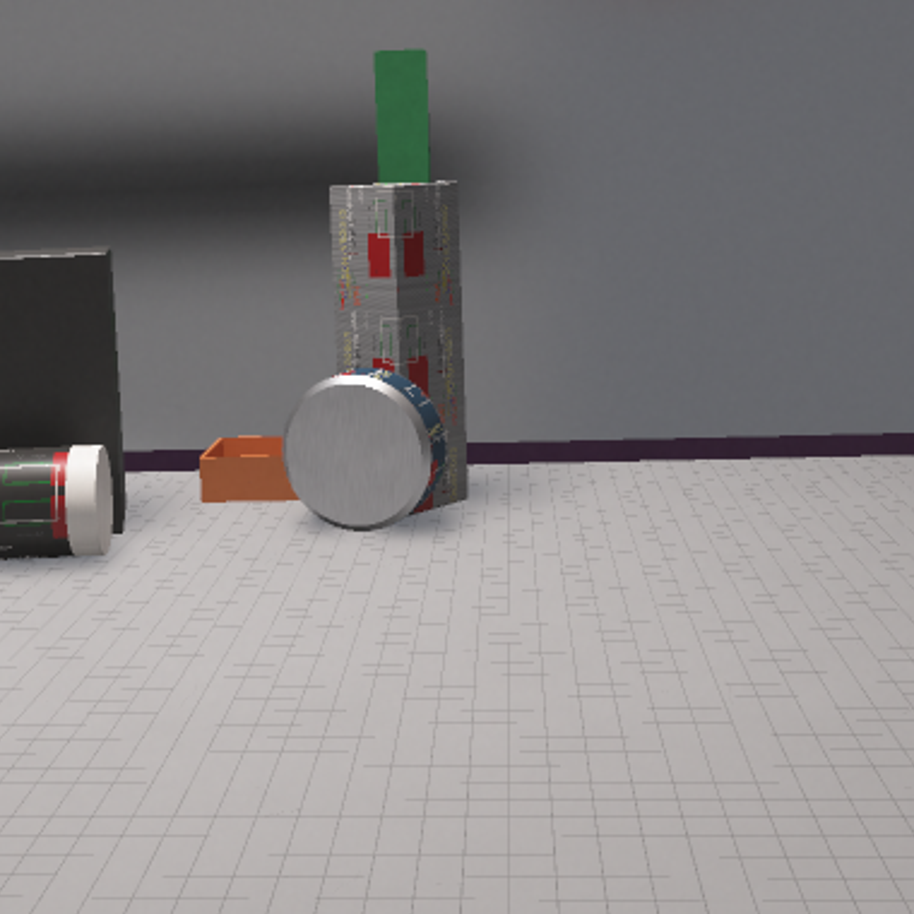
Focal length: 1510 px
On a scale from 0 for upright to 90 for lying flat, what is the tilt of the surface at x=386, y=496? 0°
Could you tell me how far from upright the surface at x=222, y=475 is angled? 0°
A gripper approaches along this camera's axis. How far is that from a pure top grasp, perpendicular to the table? 79°
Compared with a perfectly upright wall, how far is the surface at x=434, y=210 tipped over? 0°
